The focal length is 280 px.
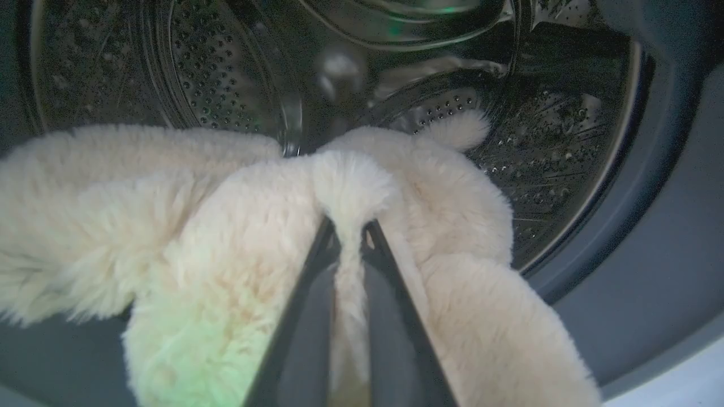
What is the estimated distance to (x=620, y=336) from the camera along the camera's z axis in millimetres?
142

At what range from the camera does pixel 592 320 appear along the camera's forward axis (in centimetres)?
15.8

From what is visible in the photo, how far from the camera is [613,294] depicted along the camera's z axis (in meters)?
0.151

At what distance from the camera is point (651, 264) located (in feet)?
0.447

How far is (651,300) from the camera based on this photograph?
133 mm
